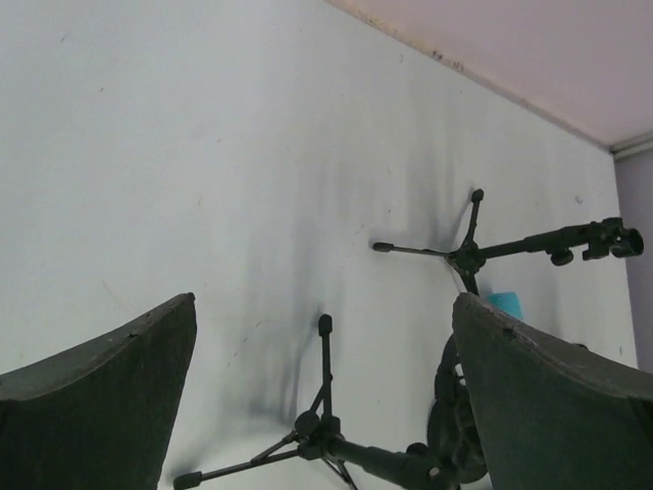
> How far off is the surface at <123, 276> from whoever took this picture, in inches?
14.3
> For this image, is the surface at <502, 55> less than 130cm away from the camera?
Yes.
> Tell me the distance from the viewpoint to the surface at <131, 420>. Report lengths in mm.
99
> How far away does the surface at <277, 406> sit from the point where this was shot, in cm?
41.3
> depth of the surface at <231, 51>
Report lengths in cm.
45.7
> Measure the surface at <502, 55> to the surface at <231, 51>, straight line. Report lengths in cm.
42.4
